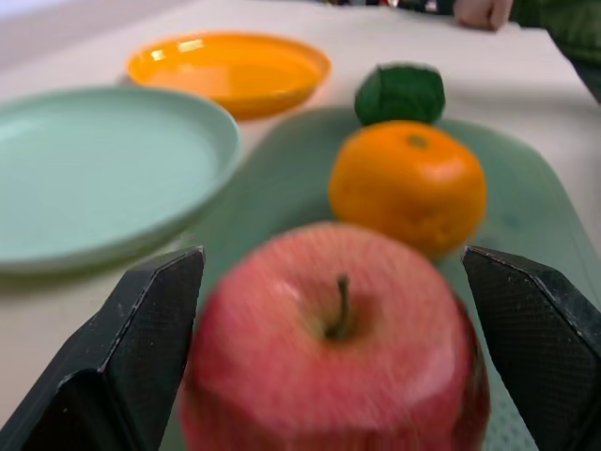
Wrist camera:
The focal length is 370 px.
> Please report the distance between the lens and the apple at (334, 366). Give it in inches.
Looks like 2.8 in.
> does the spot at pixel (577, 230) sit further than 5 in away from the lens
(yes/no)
Yes
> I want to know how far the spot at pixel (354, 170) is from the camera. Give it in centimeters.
Roughly 16.3 cm.
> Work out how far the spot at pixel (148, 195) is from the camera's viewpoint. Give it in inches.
It's roughly 8.8 in from the lens.
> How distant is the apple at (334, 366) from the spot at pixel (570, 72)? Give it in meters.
That's roughly 0.519 m.
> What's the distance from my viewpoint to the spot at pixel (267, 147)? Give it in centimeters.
About 27.0 cm from the camera.
